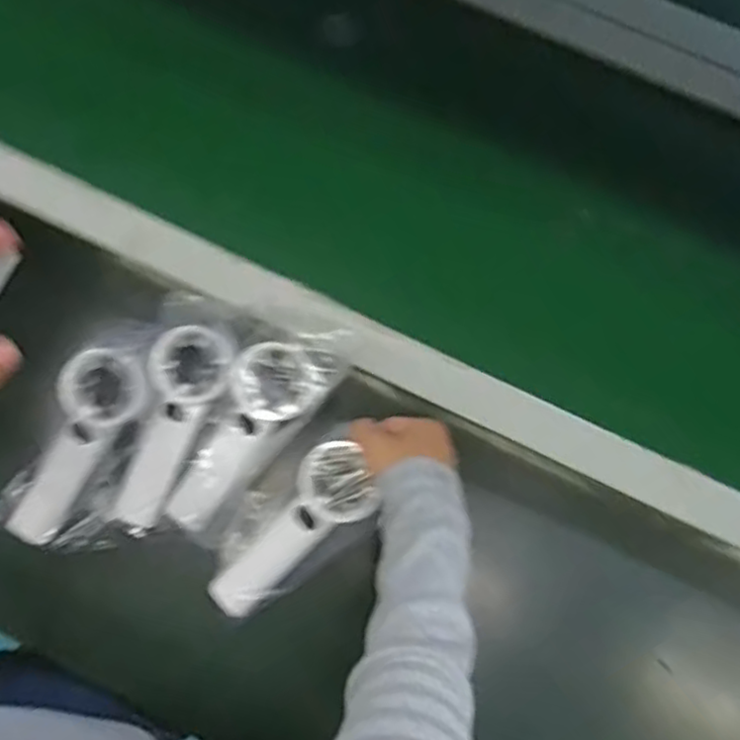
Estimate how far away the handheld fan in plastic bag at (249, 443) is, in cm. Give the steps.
Edges: (316, 343), (170, 517)
Real span ≈ 17.4 cm
Apparent span = √((316 - 170)² + (517 - 343)²) = 227 px
Focal length ≈ 730 px
Depth = focal length · real span / apparent span = 730 · 17.4 / 227 = 56.0 cm
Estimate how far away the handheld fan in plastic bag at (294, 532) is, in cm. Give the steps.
Edges: (364, 458), (222, 612)
Real span ≈ 15.6 cm
Apparent span = √((364 - 222)² + (612 - 458)²) = 209 px
Depth = focal length · real span / apparent span = 730 · 15.6 / 209 = 54.5 cm
